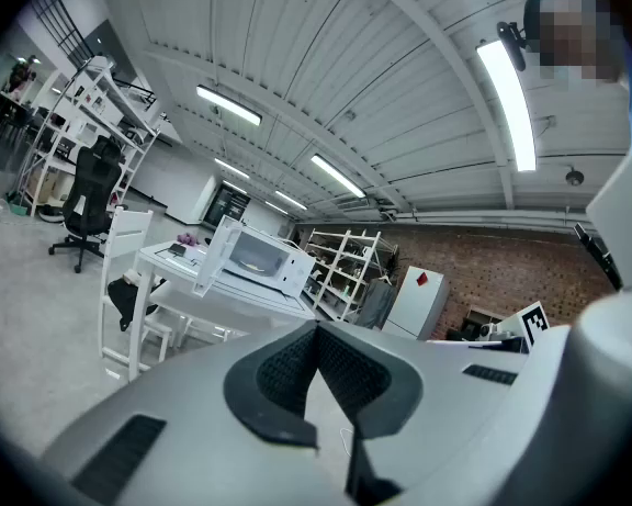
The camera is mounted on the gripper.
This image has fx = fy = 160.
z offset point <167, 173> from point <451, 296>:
1.58m.
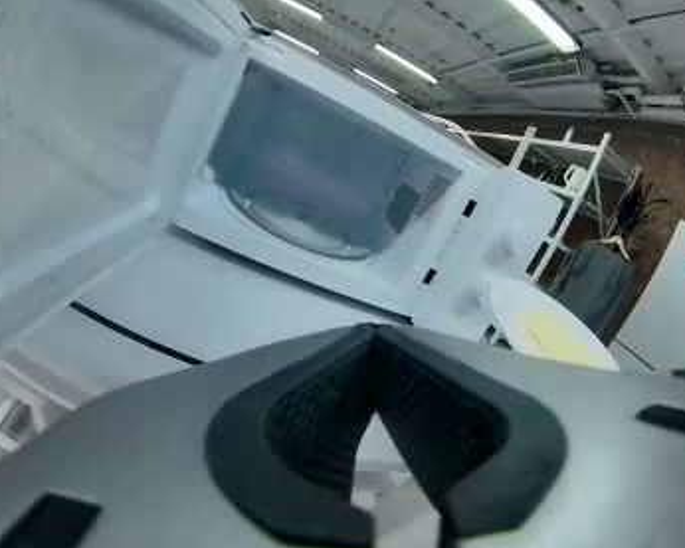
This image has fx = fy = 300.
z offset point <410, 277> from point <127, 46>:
0.27m.
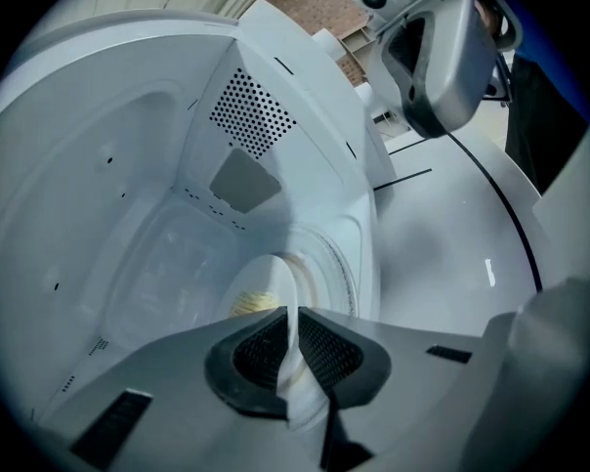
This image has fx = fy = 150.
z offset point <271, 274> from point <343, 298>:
0.05m.
